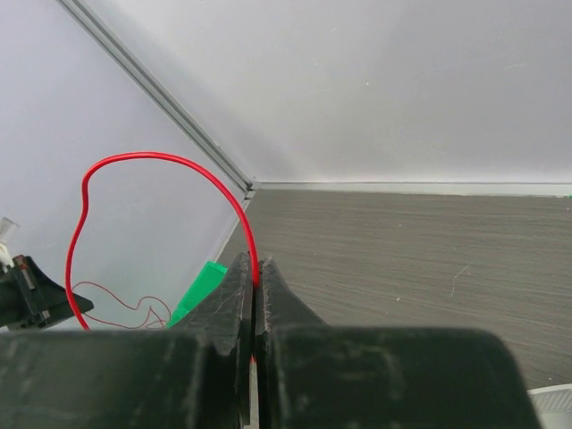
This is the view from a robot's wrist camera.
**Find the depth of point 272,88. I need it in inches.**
28.3 inches

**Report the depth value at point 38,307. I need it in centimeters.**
48.1 centimeters

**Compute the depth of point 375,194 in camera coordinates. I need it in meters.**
0.792 meters

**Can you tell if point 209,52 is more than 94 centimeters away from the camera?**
no

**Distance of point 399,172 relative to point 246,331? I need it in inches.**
28.6 inches

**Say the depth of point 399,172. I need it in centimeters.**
76.3 centimeters

